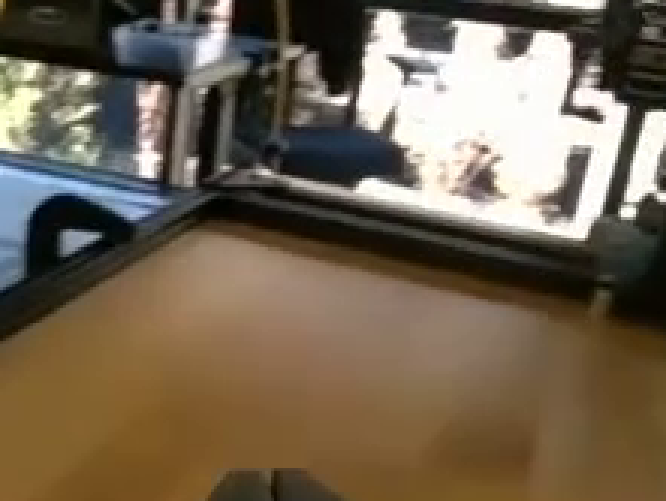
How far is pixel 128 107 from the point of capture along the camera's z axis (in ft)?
11.928

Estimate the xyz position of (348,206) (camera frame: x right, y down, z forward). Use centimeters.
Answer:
(0.9, -3.5, 84.3)

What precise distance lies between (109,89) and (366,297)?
3.122 meters

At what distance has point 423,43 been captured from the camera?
11.017ft

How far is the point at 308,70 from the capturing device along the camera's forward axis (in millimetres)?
3205

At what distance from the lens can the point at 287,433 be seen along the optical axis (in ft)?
1.597

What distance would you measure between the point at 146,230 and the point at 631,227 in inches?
15.28

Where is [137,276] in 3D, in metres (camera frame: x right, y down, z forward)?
(-0.135, 0.017, 0.658)

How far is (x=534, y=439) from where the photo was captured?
52.8 cm

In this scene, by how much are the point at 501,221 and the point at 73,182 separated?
3.087m

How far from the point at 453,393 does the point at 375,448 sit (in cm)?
9.3

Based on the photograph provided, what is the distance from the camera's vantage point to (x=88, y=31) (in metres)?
2.112

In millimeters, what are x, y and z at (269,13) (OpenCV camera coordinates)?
(-209, -723, 3093)

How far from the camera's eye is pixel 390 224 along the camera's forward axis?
820 mm

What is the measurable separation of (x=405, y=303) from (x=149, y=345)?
0.210 metres

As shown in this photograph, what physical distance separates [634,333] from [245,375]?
11.97 inches

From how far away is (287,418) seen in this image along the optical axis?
0.501 metres

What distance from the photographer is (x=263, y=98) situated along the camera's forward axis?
2.988 m
